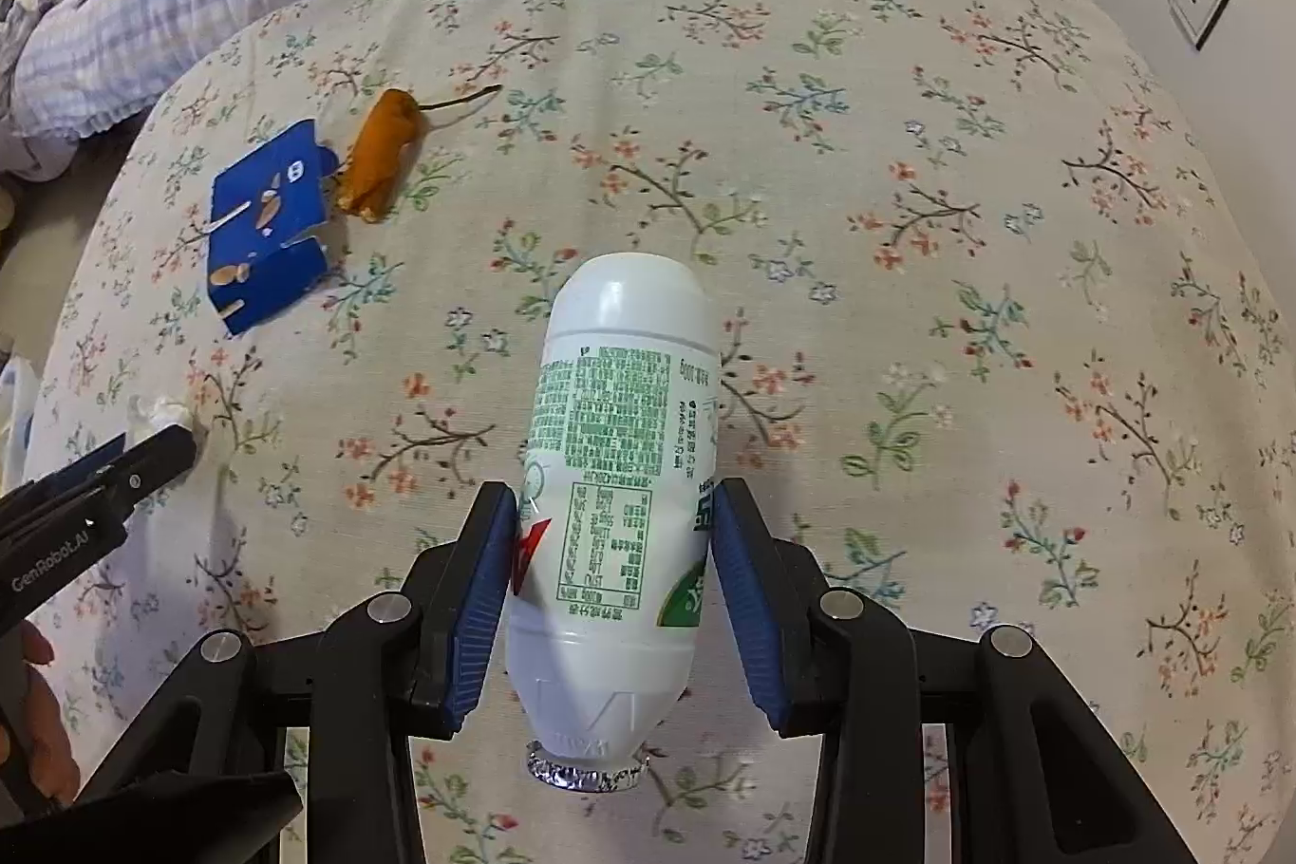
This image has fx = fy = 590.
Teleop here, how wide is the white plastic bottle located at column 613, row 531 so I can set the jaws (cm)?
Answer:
3.7 centimetres
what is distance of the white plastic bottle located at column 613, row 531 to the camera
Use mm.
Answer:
106 millimetres
